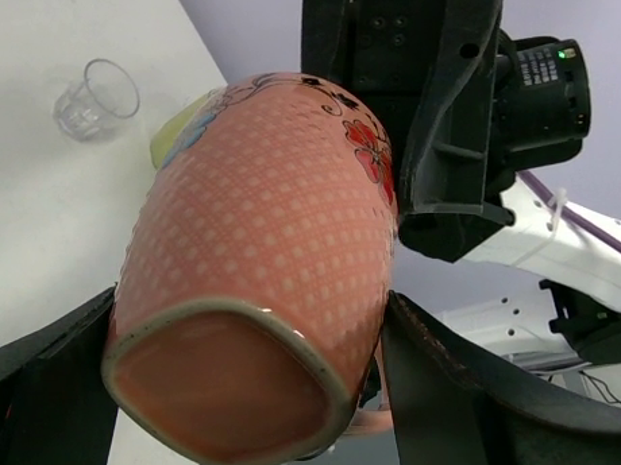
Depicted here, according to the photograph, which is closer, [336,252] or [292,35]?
[336,252]

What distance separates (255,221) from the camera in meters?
0.113

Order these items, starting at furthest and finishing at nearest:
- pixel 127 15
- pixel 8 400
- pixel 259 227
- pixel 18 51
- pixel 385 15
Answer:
pixel 127 15 > pixel 18 51 > pixel 385 15 > pixel 259 227 > pixel 8 400

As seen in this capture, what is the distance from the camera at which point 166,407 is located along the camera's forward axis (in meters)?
0.115

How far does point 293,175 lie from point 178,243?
32 millimetres

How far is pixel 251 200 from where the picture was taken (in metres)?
0.117

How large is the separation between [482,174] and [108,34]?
1.843 ft

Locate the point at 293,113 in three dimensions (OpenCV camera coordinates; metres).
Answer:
(-0.005, -0.033, 0.147)

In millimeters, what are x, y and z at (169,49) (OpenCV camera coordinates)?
(-196, -254, 722)

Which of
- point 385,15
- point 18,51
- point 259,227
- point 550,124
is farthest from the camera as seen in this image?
point 18,51

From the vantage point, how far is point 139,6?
0.699 m

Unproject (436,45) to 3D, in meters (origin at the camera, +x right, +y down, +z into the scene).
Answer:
(0.053, -0.079, 0.226)

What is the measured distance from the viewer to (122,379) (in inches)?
4.36

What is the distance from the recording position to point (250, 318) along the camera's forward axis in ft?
0.333

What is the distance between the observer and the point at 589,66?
688mm

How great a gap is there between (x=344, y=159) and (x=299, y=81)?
0.132ft

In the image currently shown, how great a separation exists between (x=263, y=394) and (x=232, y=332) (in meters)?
0.018

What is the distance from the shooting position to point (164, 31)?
726mm

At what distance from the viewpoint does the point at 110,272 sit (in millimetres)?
520

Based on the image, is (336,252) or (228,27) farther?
(228,27)

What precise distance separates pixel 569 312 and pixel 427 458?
45.8cm

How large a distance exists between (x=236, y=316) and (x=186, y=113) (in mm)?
517

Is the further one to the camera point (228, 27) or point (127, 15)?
point (228, 27)
